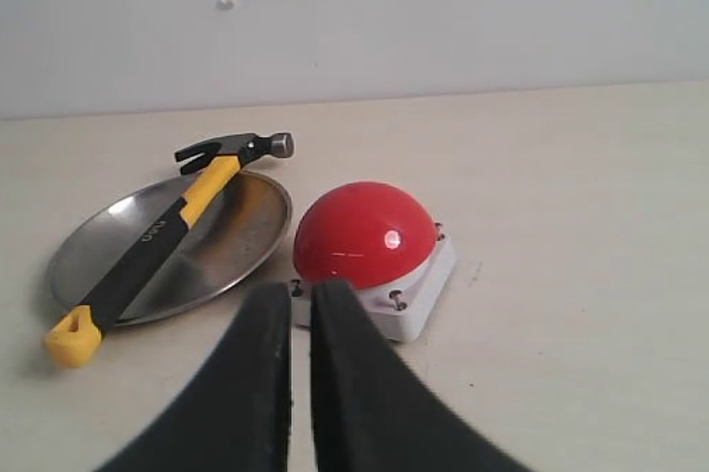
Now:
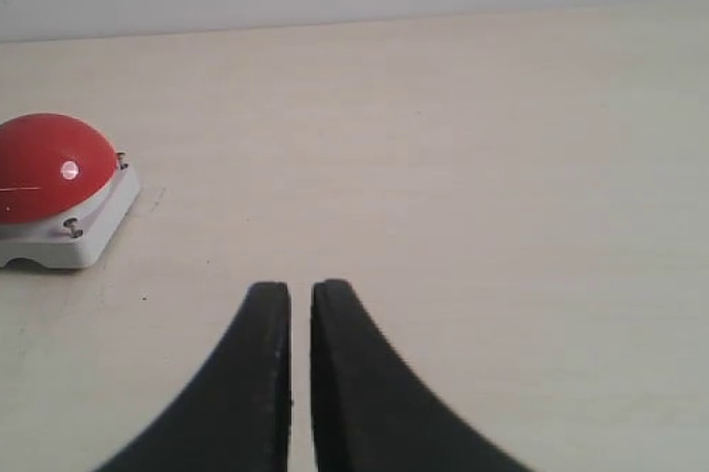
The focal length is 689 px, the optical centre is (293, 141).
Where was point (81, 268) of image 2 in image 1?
[405, 341]
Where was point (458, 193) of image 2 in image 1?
out of view
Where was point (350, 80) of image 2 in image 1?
[696, 149]
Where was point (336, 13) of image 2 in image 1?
[670, 69]
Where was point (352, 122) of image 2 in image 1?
[704, 201]
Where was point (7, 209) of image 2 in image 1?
[336, 274]
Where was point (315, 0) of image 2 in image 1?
[644, 56]
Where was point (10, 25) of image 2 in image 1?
[320, 87]
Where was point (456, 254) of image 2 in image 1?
out of view
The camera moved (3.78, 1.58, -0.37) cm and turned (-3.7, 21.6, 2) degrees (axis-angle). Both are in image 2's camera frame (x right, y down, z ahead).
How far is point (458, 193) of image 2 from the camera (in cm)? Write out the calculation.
Same point in image 1: out of view, so can't triangulate
Depth ~ 44.5 cm
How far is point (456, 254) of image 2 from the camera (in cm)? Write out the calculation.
Same point in image 1: out of view, so can't triangulate
Depth ~ 39.7 cm
